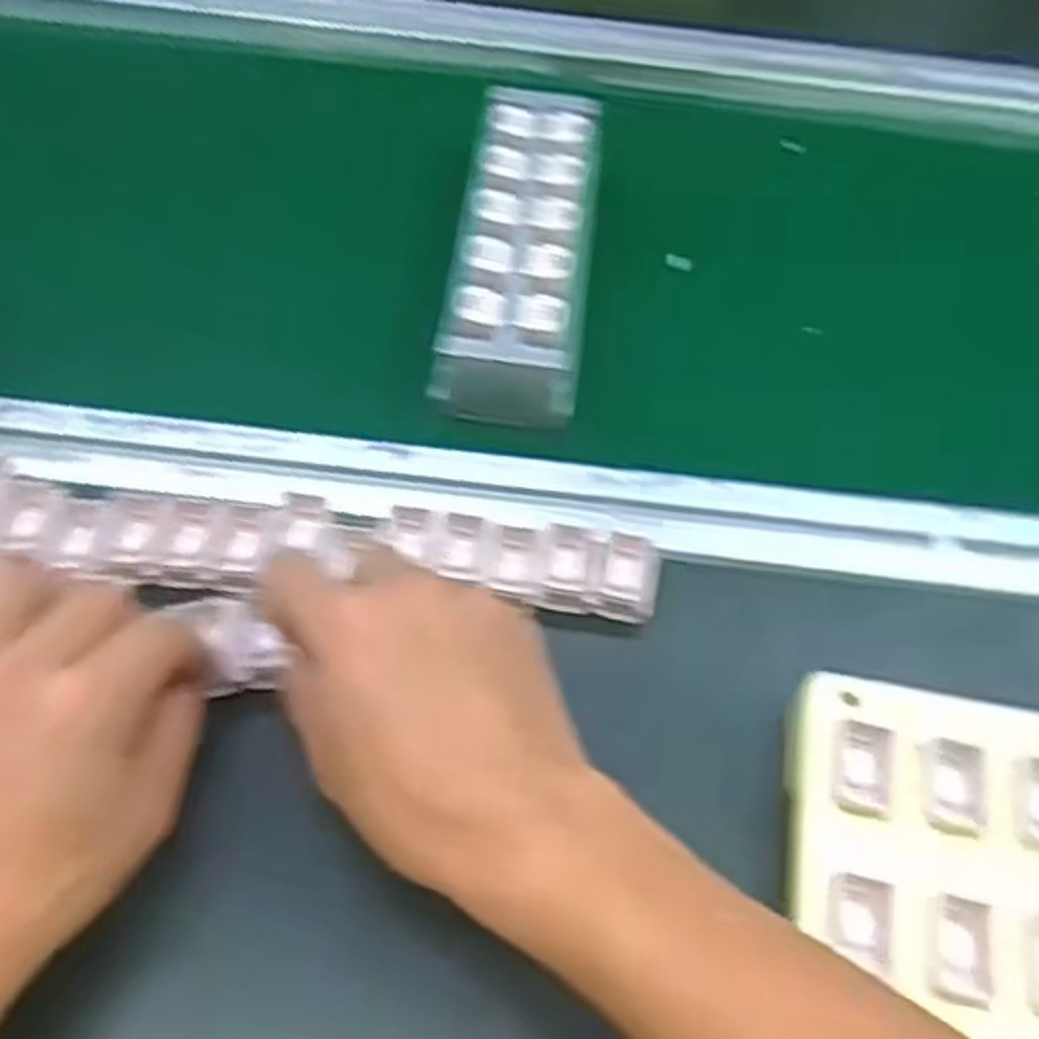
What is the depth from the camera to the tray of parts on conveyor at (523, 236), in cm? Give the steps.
Edge pixels: (545, 92), (497, 424)
True size across the view ~ 16.2 cm
Apparent size = sqrt((545 - 497)**2 + (424 - 92)**2) = 335 px
Focal length ~ 1110 px
Distance = focal length * true size / apparent size = 1110 * 16.2 / 335 = 53.7 cm
